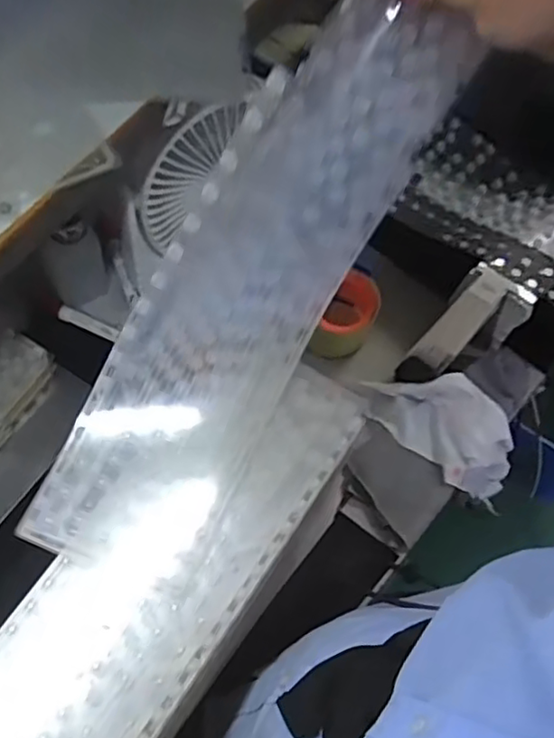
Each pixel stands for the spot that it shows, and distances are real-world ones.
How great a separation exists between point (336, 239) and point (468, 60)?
4.49 inches

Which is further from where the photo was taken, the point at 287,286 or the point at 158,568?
the point at 287,286

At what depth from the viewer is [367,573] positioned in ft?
2.062

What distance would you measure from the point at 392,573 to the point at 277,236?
1.172 feet

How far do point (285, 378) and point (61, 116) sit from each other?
10.22 inches

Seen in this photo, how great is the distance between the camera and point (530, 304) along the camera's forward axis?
30.21 inches

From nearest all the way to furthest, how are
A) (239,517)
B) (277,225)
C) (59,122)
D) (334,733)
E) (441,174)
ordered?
(334,733) → (239,517) → (277,225) → (59,122) → (441,174)

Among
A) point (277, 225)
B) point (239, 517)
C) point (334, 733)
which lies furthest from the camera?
point (277, 225)

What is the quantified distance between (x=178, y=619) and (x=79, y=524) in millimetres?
93

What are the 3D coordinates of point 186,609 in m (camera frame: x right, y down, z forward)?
(-0.057, 0.156, 0.372)

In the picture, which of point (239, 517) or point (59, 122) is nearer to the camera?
point (239, 517)

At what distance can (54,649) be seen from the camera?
34.4 cm

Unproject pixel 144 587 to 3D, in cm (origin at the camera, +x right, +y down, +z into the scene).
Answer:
(-8.5, 14.2, 37.4)

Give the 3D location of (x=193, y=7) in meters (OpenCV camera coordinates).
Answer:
(-0.077, -0.266, 0.618)

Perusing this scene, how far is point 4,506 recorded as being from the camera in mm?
608

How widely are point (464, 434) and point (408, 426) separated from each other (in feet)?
0.190

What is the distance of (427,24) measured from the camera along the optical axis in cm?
45.9

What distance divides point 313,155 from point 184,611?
294 millimetres

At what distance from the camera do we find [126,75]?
0.578m

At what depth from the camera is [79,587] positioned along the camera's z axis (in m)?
0.369

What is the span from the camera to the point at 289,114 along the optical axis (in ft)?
1.411

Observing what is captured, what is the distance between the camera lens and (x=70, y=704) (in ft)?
1.067
